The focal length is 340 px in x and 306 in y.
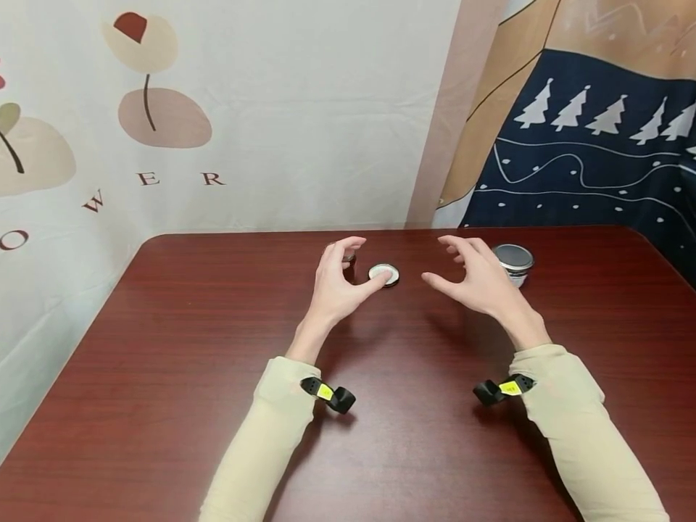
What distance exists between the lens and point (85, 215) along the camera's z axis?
53.6 centimetres

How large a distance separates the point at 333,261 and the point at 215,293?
27.6cm

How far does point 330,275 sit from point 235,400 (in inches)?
9.31

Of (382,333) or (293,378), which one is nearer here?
(293,378)

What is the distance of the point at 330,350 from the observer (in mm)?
531

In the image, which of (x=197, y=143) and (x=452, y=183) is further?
(x=452, y=183)

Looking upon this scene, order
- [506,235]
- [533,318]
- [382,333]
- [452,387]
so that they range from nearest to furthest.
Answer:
[533,318] → [452,387] → [382,333] → [506,235]

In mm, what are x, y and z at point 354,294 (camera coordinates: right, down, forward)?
(8, 47, 437)

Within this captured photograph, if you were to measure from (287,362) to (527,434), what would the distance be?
0.314 meters

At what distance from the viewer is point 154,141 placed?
55.4 centimetres

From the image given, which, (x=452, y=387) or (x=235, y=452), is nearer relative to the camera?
(x=235, y=452)

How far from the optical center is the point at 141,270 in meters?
0.648

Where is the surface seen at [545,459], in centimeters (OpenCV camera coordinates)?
(23.2, 26.0, 41.9)

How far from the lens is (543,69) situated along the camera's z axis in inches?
19.34

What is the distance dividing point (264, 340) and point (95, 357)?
10.48 inches

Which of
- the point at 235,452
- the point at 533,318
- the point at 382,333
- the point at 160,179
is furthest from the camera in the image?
the point at 160,179

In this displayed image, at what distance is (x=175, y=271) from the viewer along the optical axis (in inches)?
25.38

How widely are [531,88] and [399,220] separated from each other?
311 millimetres

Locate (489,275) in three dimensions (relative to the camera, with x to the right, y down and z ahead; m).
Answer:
(0.175, 0.020, 0.435)

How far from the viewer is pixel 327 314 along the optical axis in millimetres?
423

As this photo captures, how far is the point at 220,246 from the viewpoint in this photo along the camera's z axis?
0.711 metres

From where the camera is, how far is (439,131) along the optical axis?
54.7cm

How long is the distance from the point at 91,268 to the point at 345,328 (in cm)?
46.7
